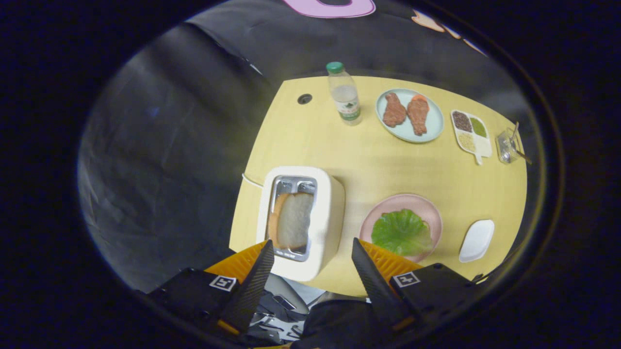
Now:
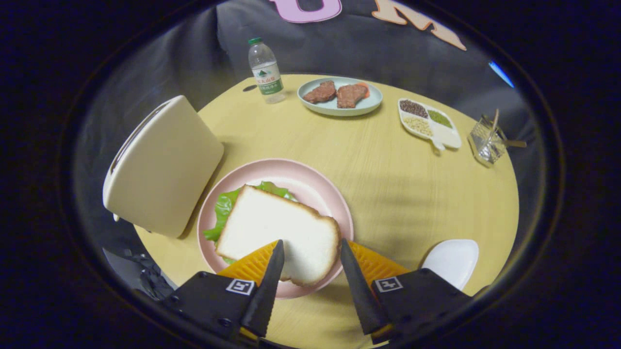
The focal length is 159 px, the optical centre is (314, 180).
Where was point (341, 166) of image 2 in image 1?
[430, 186]
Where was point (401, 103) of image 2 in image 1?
[453, 116]
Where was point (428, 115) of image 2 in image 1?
[471, 127]
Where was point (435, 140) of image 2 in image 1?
[477, 154]
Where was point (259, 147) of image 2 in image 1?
[371, 177]
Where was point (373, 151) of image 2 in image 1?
[444, 171]
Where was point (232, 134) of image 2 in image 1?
[335, 164]
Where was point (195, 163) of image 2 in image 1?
[340, 207]
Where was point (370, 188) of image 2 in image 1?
[445, 198]
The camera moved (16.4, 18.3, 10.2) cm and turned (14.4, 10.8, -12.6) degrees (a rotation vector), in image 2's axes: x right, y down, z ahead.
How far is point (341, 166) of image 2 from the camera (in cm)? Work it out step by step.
In image 1: (430, 186)
Lens distortion: too large to triangulate
Depth: about 24.9 cm
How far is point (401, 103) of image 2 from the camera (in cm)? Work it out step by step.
In image 1: (453, 116)
Lens distortion: too large to triangulate
Depth: about 31.3 cm
